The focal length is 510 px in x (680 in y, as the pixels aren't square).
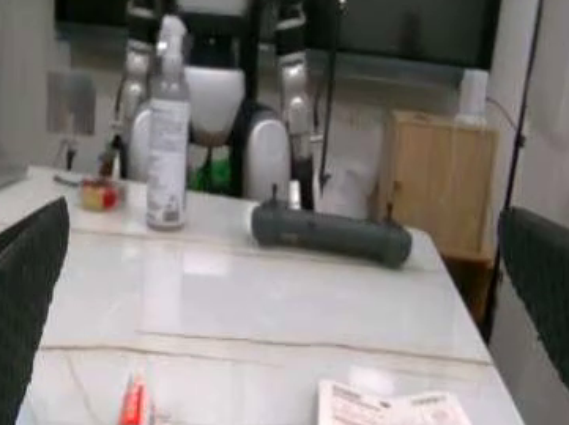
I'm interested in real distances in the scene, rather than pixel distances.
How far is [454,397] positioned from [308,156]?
66.6 cm

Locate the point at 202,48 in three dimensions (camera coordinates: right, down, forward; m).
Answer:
(-0.162, -0.241, 0.982)

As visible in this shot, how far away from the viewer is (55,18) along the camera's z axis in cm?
230.8

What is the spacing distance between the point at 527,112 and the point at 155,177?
1619 millimetres

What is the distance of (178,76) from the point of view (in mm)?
686

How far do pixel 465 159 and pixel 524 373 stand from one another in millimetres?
619

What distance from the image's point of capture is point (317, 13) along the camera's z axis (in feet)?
7.037

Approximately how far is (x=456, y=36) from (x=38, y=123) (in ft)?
6.597

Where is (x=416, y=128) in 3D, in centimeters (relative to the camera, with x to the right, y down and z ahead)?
(50.2, -24.5, 203.1)

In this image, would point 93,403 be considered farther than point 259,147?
No

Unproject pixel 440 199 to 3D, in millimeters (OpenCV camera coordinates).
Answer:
(602, -40, 2075)

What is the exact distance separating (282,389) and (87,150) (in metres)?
2.128

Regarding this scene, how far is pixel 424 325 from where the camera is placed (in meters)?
0.569

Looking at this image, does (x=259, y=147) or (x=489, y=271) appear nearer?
(x=259, y=147)

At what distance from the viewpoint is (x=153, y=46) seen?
103.4cm

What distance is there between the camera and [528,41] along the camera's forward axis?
201.0 cm

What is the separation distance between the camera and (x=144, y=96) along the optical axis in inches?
40.88

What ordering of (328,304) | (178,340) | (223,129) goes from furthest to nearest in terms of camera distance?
(223,129) > (328,304) > (178,340)

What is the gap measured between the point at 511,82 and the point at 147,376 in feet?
6.510

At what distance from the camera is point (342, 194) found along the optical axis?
2.368 metres

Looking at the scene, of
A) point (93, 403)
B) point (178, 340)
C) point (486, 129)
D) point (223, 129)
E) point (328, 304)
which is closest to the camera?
point (93, 403)

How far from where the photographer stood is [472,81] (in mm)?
2082

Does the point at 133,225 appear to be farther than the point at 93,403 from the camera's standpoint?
Yes
